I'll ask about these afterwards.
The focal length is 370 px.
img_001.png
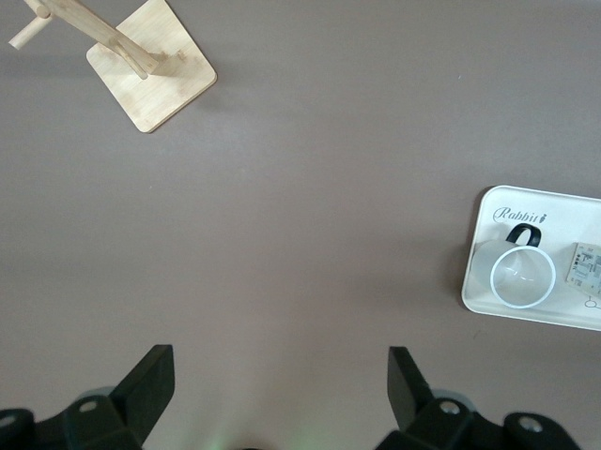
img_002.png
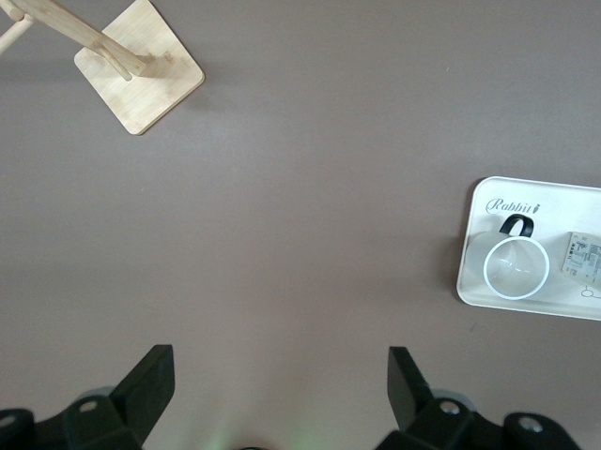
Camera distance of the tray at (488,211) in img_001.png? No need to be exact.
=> Approx. 604 mm
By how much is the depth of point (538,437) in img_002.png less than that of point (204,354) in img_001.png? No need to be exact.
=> 576 mm
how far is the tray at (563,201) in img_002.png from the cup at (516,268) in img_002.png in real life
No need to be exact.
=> Approx. 135 mm
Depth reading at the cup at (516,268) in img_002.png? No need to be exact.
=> Approx. 599 mm
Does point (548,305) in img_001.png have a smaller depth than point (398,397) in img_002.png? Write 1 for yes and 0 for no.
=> 0
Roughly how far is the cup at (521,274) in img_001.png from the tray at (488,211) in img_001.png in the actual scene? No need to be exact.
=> Approx. 121 mm
